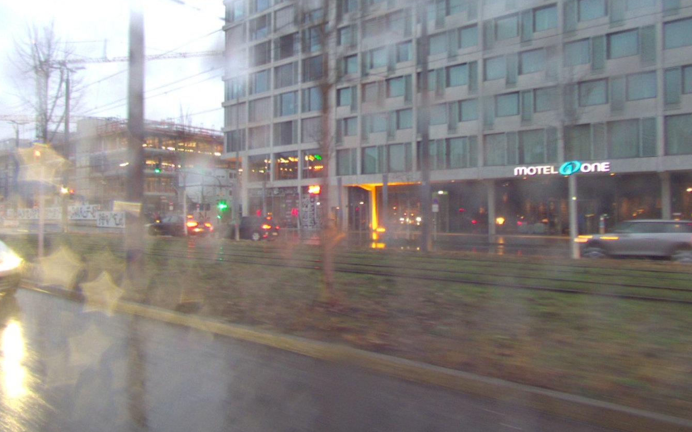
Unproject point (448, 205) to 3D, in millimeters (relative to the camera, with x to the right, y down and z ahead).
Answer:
(8462, -877, 43351)

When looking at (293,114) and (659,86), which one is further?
(293,114)

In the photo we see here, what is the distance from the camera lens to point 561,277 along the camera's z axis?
10572 mm

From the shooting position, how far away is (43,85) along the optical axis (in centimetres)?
1318

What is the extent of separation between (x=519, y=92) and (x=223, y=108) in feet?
121

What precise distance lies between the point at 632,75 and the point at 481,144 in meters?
10.5

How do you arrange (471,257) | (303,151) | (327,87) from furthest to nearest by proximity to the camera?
(303,151) > (471,257) > (327,87)

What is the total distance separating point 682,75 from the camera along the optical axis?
31618 mm

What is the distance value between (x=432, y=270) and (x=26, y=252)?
1528 cm

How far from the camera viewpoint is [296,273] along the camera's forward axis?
36.9 feet

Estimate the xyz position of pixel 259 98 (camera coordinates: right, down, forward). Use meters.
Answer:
(-9.88, -13.02, 57.95)

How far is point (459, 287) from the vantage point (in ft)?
29.6

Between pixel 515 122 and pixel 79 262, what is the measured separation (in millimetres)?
31476

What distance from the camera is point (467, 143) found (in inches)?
1570

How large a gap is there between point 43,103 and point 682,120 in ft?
111

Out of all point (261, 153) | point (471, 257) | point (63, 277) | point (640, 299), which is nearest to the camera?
point (640, 299)

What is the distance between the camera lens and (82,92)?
1426 cm

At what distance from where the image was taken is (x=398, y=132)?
43919 millimetres

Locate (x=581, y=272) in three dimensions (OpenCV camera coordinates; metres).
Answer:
(5.03, 1.18, 11.37)

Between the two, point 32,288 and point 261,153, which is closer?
point 32,288

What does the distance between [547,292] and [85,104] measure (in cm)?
1255

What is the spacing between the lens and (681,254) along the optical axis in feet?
52.2
